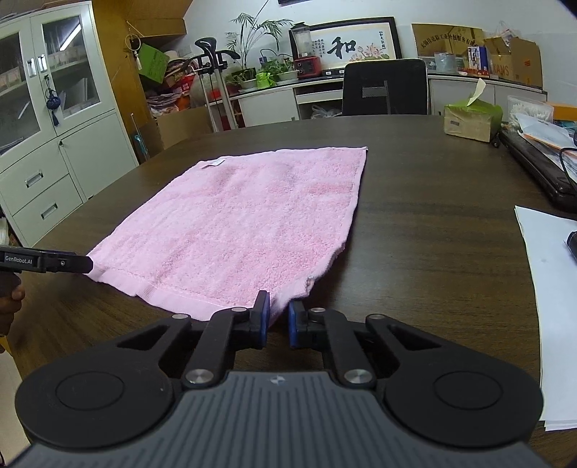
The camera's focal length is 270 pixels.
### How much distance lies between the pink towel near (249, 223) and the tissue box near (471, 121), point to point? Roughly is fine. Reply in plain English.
Straight-line distance, the pink towel near (249, 223) to the tissue box near (471, 121): 410 millimetres.

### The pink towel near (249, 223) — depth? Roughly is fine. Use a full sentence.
Relative to the camera, the pink towel near (249, 223) sits at a depth of 266 millimetres.

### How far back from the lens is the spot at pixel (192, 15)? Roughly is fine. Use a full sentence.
The distance between the lens and the spot at pixel (192, 15) is 1803 millimetres.

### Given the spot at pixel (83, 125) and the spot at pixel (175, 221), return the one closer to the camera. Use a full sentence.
From the camera's viewpoint, the closer of the spot at pixel (83, 125) and the spot at pixel (175, 221) is the spot at pixel (175, 221).

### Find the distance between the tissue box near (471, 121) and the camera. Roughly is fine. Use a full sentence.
The distance between the lens and the tissue box near (471, 121) is 344 millimetres.

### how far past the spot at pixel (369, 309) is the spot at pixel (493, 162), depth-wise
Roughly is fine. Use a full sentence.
The front-to-back separation from the spot at pixel (369, 309) back to the spot at pixel (493, 162) is 120 millimetres.

